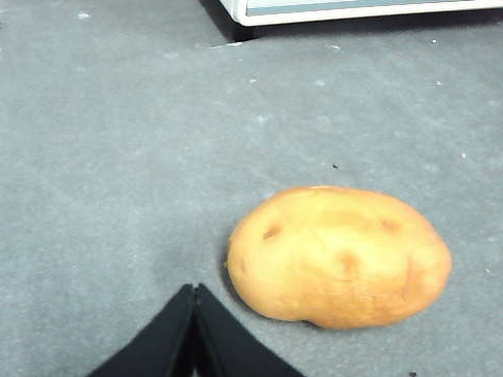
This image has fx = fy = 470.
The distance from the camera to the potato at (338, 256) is 7 inches.
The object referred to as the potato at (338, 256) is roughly 4 inches long.
